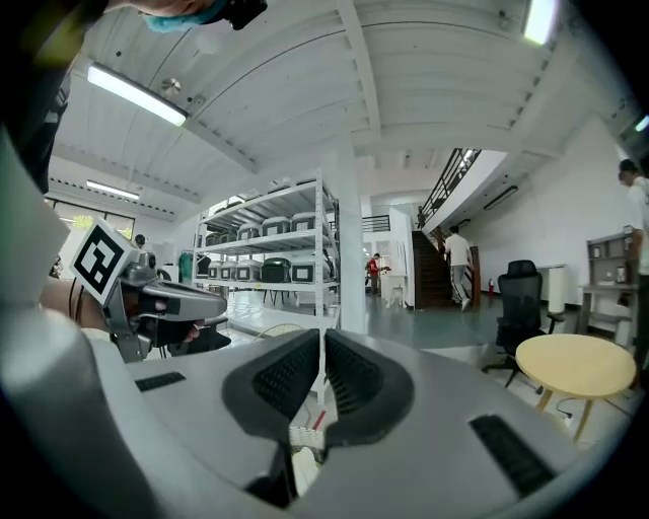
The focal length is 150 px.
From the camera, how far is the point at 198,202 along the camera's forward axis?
111.90 inches

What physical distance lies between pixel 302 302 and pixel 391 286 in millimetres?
2308

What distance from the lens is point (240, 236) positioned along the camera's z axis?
160.6 cm

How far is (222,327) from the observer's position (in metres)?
2.083

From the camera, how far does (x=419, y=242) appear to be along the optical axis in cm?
543.6

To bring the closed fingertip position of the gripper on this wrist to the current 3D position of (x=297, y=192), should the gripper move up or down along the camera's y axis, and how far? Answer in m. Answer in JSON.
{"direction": "up", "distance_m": 0.650}

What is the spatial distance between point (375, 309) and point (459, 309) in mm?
1736

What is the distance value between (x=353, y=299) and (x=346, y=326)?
289 millimetres

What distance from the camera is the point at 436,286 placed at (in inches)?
128.57

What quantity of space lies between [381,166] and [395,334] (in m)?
7.536

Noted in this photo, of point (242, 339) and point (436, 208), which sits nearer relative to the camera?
point (242, 339)

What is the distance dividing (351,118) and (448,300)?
376.9 centimetres

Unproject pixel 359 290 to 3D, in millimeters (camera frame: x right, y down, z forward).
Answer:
(320, 328, 1432)

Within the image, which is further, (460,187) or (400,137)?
(460,187)

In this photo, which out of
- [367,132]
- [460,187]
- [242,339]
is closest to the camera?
[367,132]

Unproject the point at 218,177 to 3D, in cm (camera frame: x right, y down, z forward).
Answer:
(-204.1, -149.1, 235.3)

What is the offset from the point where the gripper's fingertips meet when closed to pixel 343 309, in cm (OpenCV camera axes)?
(17.5, 47.5, 135.4)

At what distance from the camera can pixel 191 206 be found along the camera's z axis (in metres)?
2.978

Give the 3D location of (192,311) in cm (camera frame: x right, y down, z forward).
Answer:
(-15.7, 6.5, 13.9)

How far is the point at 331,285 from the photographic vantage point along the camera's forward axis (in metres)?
1.333

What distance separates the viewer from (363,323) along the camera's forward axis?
4.676 ft

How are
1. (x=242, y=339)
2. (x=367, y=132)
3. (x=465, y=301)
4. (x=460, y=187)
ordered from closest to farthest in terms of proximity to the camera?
1. (x=367, y=132)
2. (x=242, y=339)
3. (x=465, y=301)
4. (x=460, y=187)

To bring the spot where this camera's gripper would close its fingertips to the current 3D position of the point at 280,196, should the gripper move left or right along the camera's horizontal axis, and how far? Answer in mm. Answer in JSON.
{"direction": "left", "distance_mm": 426}

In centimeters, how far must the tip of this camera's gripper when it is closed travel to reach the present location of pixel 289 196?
148.3

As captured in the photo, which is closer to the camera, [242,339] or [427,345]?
[427,345]

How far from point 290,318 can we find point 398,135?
2.455 meters

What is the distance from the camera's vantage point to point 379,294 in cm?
511.2
